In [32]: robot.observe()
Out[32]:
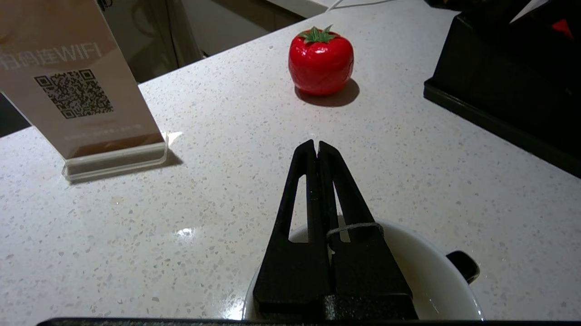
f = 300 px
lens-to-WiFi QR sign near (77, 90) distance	24.7 cm
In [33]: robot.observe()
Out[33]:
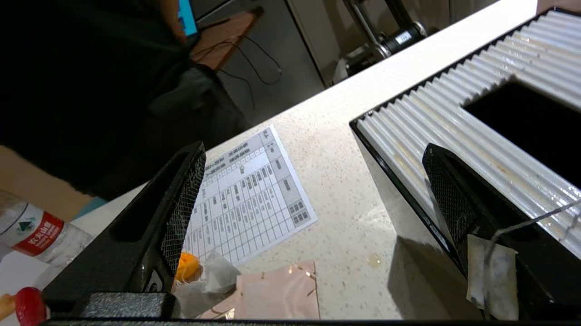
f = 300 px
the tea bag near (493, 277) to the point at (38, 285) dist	62.9 cm
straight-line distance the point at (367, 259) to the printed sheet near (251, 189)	18.8 cm
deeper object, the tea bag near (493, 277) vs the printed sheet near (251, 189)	The printed sheet
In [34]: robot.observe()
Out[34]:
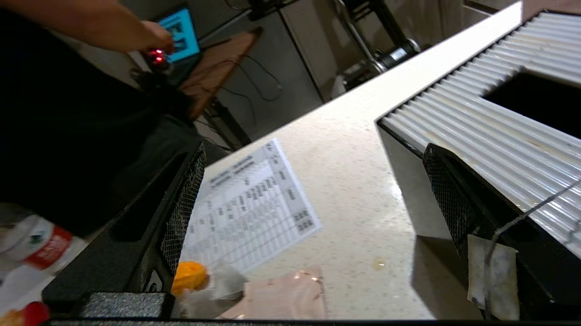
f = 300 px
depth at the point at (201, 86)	95.0 cm
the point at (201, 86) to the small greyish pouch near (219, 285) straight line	76.9 cm
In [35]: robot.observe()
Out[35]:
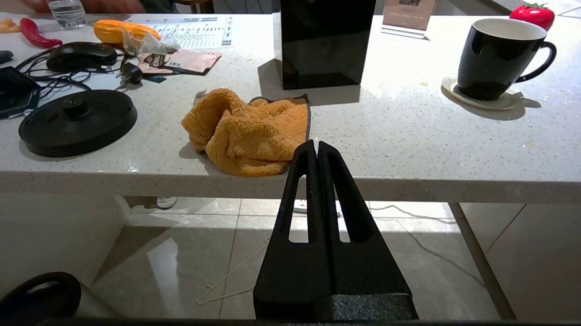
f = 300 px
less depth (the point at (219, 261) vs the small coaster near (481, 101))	The small coaster near (481, 101)
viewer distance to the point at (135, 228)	119.5 cm
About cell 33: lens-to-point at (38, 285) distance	47.2 cm
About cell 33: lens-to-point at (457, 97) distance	15.7 cm
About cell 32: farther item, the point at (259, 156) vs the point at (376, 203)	The point at (259, 156)
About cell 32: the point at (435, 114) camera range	33.0 cm
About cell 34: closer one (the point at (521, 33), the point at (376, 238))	The point at (521, 33)
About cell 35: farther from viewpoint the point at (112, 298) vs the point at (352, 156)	The point at (112, 298)
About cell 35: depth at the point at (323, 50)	42.9 cm
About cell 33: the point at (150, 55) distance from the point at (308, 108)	29.8 cm
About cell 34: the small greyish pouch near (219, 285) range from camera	32.0 cm
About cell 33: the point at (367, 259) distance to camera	27.7 cm
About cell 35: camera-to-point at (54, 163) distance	30.9 cm
